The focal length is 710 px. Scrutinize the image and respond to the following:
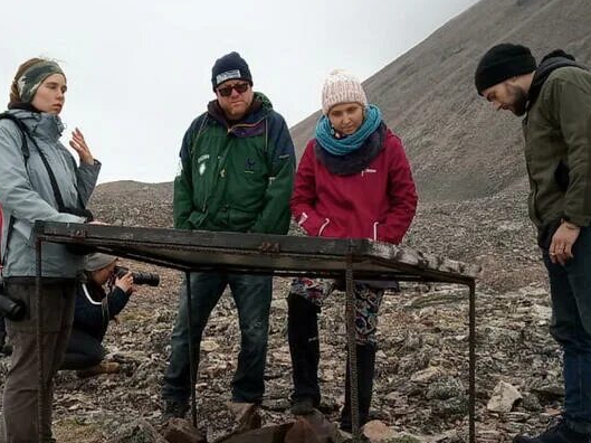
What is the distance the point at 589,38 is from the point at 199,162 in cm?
5887

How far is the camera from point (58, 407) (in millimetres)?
5499

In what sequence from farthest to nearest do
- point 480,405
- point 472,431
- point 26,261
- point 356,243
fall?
point 480,405, point 472,431, point 26,261, point 356,243

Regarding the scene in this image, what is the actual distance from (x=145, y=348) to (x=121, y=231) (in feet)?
15.2

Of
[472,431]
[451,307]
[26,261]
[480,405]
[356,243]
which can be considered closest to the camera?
[356,243]

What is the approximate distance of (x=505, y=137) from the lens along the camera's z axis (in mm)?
51070

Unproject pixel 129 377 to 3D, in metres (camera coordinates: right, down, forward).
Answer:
(-1.54, 1.44, 6.34)

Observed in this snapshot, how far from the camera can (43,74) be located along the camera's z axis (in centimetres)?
390

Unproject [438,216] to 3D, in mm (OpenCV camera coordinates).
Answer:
(4197, -107, 21336)

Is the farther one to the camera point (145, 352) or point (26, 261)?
point (145, 352)

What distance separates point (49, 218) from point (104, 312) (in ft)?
8.55

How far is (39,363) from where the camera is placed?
3594 millimetres

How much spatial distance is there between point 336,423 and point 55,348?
2.01 meters

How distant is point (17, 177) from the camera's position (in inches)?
143

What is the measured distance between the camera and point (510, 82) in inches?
167

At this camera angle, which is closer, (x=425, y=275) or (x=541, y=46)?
(x=425, y=275)

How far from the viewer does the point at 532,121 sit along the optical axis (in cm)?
414

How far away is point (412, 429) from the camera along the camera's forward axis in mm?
4988

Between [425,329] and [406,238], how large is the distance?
32.0ft

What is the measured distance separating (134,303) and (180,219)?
6236mm

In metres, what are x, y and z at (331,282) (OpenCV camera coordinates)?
(0.23, 0.40, 4.59)

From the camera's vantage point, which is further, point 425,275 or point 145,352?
point 145,352

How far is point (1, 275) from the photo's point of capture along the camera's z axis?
3701mm
